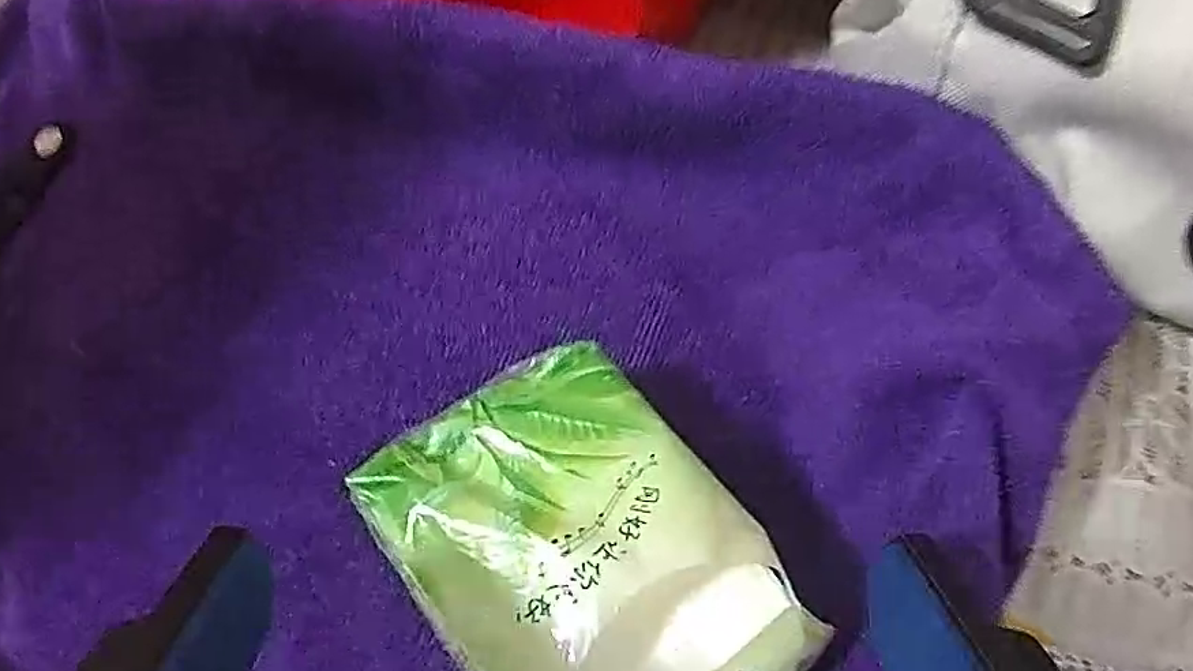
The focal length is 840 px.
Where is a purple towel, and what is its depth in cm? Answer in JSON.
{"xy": [308, 218], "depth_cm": 21.3}
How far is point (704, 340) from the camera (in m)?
0.176
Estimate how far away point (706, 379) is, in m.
0.171
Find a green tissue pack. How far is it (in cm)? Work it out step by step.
Position in the image: (596, 581)
Endpoints: (461, 666), (717, 483)
Span in pixels = √((717 - 461)² + (666 - 483)²) = 315 px
Physical span ≈ 5.2 cm
Depth = focal length · physical span / span in pixels = 840 · 5.2 / 315 = 13.9 cm
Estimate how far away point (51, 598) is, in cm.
16.1
